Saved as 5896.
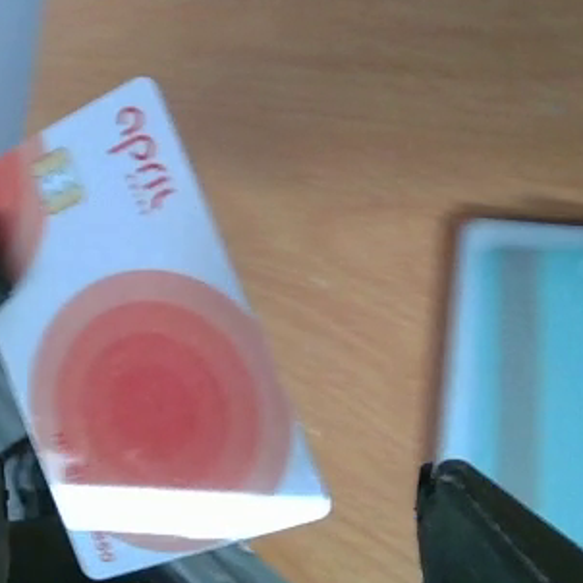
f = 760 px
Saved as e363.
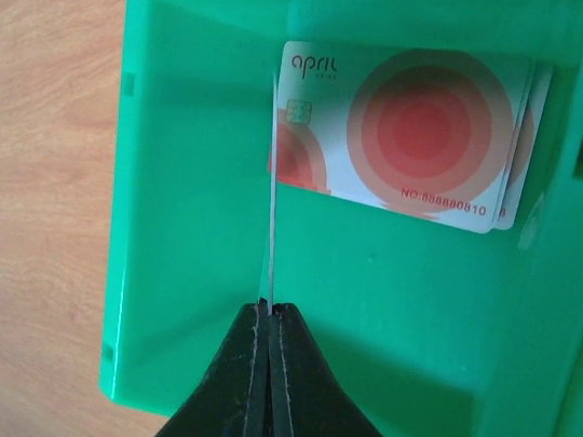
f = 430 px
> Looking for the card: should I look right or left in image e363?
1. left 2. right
2.
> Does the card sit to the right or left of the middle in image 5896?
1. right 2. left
2.
